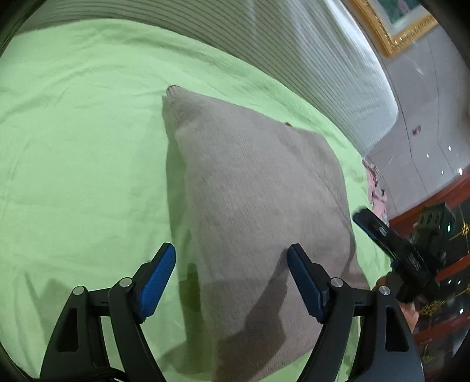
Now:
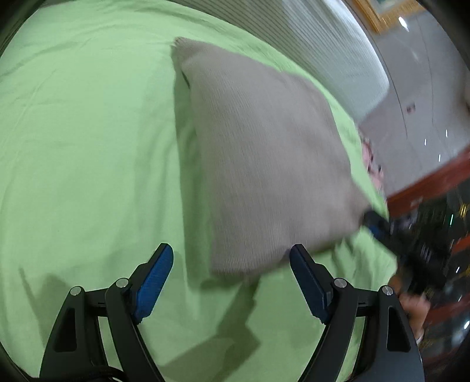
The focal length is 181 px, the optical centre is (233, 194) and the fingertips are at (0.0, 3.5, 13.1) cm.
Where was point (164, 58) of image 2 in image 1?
[155, 117]
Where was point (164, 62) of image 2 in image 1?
[154, 122]
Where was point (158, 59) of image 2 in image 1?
[147, 119]
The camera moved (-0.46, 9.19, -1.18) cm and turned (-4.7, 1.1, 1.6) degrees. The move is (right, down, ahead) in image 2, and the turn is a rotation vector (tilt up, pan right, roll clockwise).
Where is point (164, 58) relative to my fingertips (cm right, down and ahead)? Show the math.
Match in image 1: (155, 117)
Lens distortion: too large to triangulate
Estimated depth ≈ 18.3 cm
Right of the camera ≈ -9.4 cm
Down from the camera ≈ -18.8 cm
From the fingertips = (right, down, depth) - fingertips = (-9.4, -18.8, 18.3) - (0.0, 3.5, 13.1) = (-9.4, -22.3, 5.2) cm
Between the fingers? no
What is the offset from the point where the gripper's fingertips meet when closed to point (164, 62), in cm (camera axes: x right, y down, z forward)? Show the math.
Match in image 1: (154, 122)
Lens distortion: too large to triangulate
Estimated depth ≈ 18.1 cm
Right of the camera ≈ -9.2 cm
Down from the camera ≈ -17.8 cm
From the fingertips = (right, down, depth) - fingertips = (-9.2, -17.8, 18.1) - (0.0, 3.5, 13.1) = (-9.2, -21.3, 5.0) cm
Between the fingers? no
